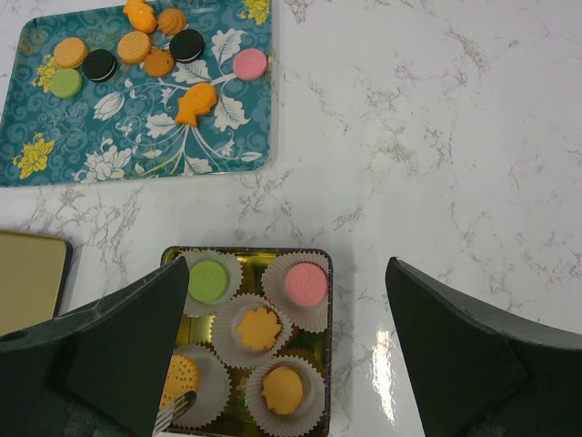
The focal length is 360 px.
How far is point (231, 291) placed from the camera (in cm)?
36.9

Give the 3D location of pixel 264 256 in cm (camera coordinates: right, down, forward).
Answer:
(-2.6, 3.8, 36.8)

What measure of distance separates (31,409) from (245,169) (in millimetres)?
370

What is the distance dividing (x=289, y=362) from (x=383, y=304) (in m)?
0.111

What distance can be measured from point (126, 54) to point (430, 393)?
1.742 feet

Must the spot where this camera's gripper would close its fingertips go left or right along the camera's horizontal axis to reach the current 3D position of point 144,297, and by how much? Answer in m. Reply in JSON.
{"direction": "left", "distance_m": 0.041}

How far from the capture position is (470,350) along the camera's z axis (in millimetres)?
81

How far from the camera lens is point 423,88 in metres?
0.415

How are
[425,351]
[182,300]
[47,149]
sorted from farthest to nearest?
[47,149] > [182,300] > [425,351]

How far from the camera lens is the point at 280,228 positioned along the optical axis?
15.73 inches

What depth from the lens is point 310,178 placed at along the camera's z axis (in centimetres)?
40.8

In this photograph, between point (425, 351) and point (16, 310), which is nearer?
point (425, 351)

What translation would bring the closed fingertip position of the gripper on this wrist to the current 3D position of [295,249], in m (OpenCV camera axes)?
(0.008, 0.009, 0.202)

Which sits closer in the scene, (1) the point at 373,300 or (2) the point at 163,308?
(2) the point at 163,308

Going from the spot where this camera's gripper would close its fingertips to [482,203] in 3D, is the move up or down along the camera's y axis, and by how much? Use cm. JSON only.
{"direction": "up", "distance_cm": 3.8}

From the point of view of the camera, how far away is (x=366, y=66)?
1.421 feet

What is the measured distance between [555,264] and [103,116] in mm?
556

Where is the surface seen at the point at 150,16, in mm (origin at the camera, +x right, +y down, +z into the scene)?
(-189, -276, 480)

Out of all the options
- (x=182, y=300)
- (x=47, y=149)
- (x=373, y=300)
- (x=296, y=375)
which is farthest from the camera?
(x=47, y=149)

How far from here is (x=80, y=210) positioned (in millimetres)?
446

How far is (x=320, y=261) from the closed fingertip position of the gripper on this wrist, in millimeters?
216

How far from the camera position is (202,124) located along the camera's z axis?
44.3 centimetres

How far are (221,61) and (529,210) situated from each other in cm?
40.3

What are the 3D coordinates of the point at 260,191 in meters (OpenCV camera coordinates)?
(-0.033, -0.032, 0.414)

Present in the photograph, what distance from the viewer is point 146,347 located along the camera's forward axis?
10.8 centimetres

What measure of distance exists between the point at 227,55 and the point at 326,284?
1.050 feet
